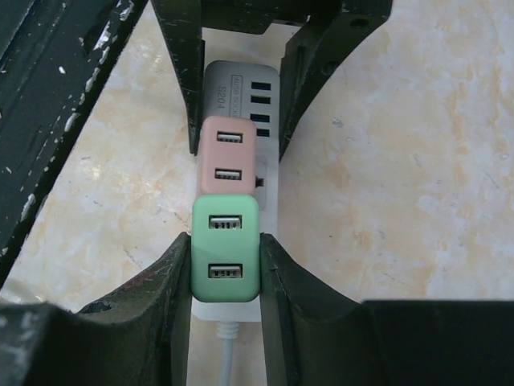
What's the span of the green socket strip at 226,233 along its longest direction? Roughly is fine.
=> Roughly 4 cm.
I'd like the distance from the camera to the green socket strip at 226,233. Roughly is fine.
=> Roughly 13 cm.
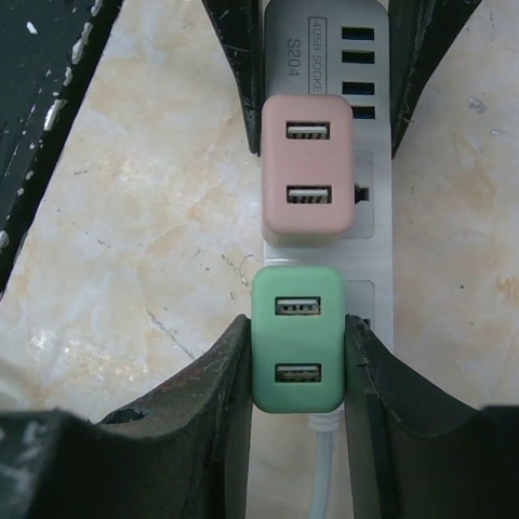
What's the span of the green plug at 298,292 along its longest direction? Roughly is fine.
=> Roughly 4 cm.
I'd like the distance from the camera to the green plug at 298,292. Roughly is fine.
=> Roughly 13 cm.
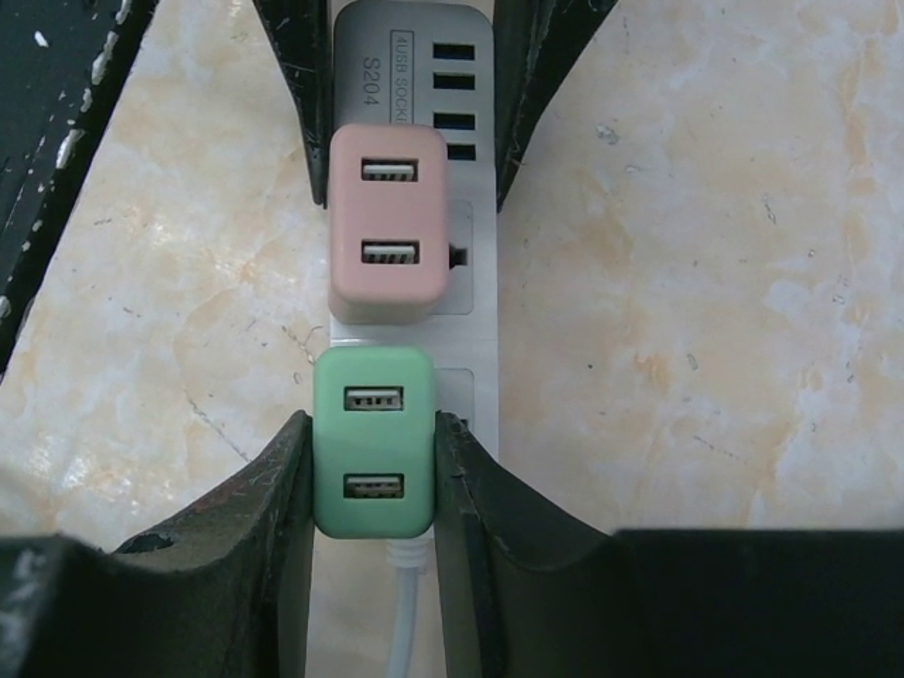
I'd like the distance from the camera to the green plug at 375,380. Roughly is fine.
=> Roughly 13 cm.
